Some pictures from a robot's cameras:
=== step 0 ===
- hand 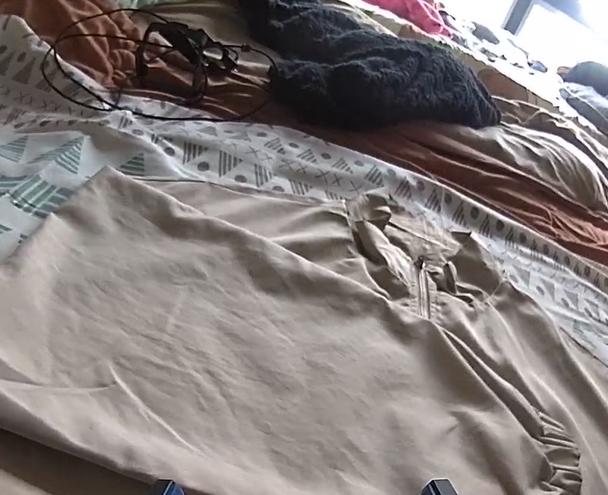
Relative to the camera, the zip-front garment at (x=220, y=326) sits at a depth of 313 mm.
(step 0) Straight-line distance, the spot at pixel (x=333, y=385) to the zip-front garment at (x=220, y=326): 89 mm.
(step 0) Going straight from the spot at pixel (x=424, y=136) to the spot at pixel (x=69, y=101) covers 556 mm.
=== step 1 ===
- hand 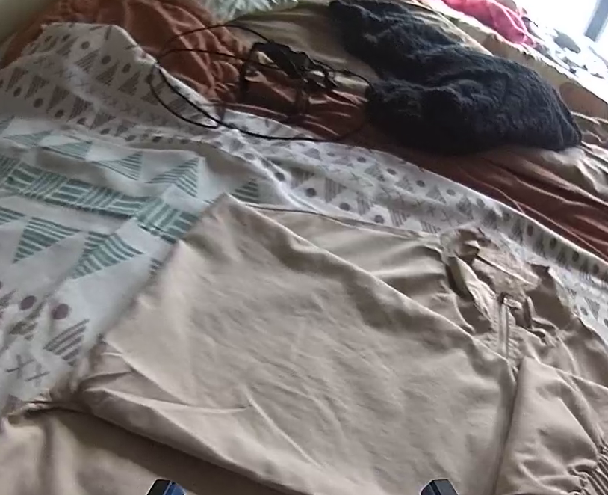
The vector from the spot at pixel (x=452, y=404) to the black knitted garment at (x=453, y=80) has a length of 655 mm.
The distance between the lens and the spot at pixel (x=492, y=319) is 459 mm.
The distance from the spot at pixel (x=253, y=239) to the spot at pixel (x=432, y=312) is 189 mm.
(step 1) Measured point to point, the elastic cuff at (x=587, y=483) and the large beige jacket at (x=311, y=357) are 251 mm apart.
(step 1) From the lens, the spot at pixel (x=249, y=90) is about 753 mm away.
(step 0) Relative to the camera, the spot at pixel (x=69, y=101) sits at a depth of 562 mm.
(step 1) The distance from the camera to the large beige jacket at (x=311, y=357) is 366 mm.
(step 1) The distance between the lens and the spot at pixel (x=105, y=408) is 265 mm.
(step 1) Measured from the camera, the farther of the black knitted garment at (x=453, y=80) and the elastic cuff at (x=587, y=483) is the black knitted garment.
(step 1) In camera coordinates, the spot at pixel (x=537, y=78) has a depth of 879 mm.
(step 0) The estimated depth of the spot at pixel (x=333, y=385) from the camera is 297 mm.
